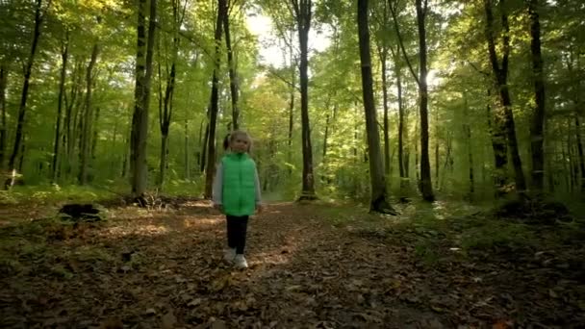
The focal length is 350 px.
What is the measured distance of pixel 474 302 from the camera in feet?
11.5

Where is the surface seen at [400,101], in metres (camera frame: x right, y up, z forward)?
(6.24, 3.63, 20.02)

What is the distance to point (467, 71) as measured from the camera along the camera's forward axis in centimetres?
1830

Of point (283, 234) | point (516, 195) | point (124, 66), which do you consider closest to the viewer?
point (283, 234)

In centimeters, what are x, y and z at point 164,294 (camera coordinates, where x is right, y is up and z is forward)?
(-139, -141, 377)

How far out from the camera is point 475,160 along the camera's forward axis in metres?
26.4

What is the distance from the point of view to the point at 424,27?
15.5 metres

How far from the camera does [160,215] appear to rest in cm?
961

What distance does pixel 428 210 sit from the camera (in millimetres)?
11148

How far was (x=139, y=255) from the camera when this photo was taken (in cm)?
518

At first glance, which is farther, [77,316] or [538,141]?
[538,141]

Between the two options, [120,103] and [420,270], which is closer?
[420,270]

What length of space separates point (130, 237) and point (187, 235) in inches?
41.7

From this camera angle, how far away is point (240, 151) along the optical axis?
15.9 ft

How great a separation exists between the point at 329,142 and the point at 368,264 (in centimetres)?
2089

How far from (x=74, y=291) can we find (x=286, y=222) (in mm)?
6003

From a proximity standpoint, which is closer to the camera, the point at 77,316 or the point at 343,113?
the point at 77,316

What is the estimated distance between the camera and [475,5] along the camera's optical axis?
11938 mm

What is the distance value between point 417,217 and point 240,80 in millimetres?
24024

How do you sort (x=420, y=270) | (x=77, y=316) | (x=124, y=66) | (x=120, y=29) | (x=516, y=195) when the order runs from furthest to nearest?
(x=124, y=66) → (x=120, y=29) → (x=516, y=195) → (x=420, y=270) → (x=77, y=316)

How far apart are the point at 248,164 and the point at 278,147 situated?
98.5 feet

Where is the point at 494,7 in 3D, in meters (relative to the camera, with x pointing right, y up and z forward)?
(6.14, 4.79, 10.58)

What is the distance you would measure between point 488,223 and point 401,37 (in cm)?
1147
